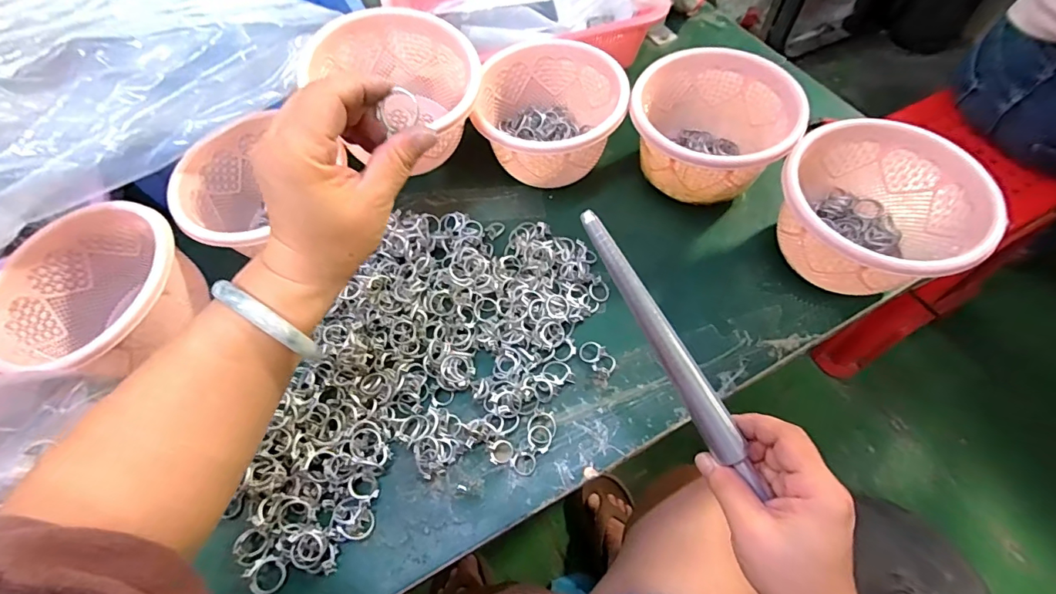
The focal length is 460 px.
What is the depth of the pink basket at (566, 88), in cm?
46.9
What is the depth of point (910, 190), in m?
0.344
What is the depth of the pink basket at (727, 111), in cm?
44.2
